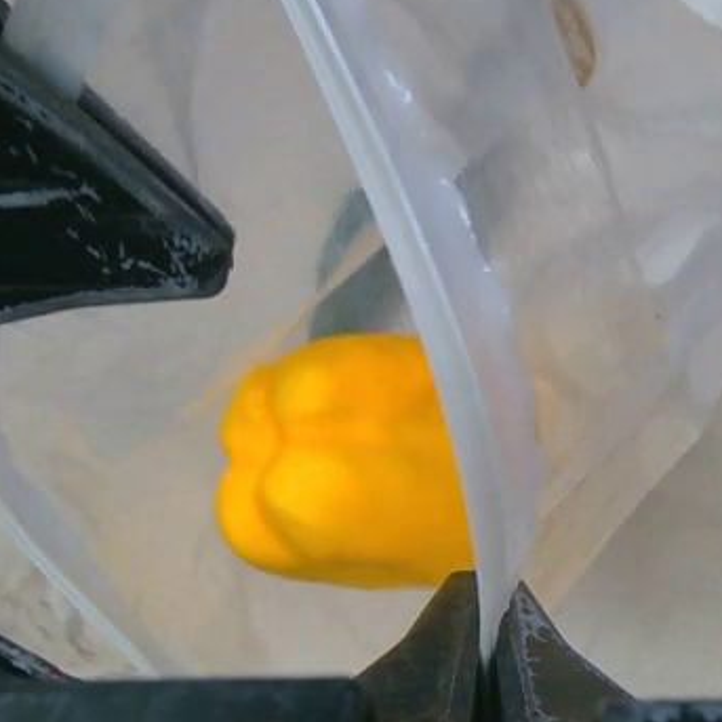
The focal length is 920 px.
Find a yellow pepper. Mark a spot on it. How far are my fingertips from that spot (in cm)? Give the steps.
Where the fingertips would meet: pixel (485, 593), depth ≈ 14.6 cm
Yellow pepper: pixel (337, 493), depth ≈ 21.5 cm
Forward = object depth - fingertip depth = 21.5 - 14.6 = 6.9 cm
Right of the fingertips ≈ -3.6 cm
Down from the fingertips ≈ -0.6 cm
Distance = sqrt(forward^2 + right^2 + down^2) = sqrt(6.9^2 + (-3.6)^2 + (-0.6)^2) = 7.8 cm
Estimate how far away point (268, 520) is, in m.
0.22
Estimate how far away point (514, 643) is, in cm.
10.3
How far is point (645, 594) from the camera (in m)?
0.32
